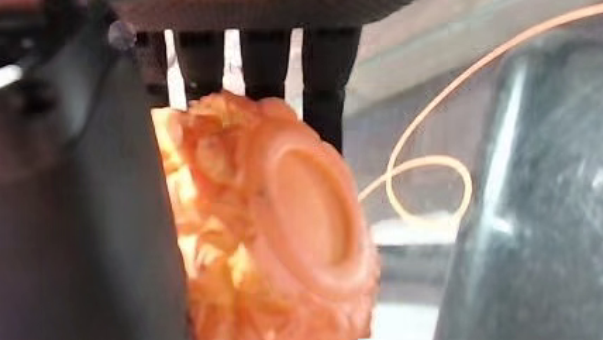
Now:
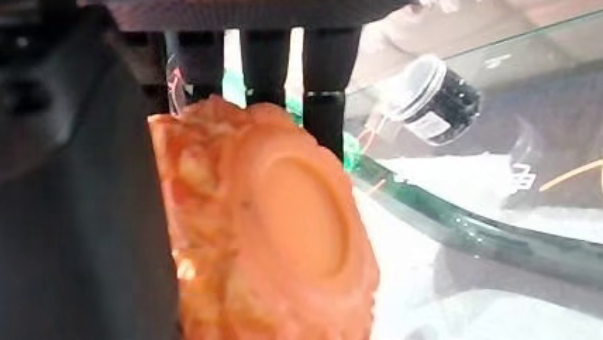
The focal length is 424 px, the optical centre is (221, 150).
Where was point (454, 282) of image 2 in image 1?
hidden
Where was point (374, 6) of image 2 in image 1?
on the gripper
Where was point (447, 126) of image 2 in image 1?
hidden
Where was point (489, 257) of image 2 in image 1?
hidden
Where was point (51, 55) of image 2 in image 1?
on the gripper
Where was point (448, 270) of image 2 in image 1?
hidden
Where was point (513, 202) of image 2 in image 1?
hidden
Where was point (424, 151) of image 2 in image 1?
hidden
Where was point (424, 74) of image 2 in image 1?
hidden
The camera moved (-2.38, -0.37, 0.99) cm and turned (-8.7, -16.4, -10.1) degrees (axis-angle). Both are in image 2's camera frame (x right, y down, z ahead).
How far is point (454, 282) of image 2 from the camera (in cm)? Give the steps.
Match in image 1: hidden, so can't triangulate
Depth ~ 33.2 cm
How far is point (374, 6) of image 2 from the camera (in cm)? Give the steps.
Match in image 1: it moves with the camera, so can't triangulate
Depth ~ 6.7 cm
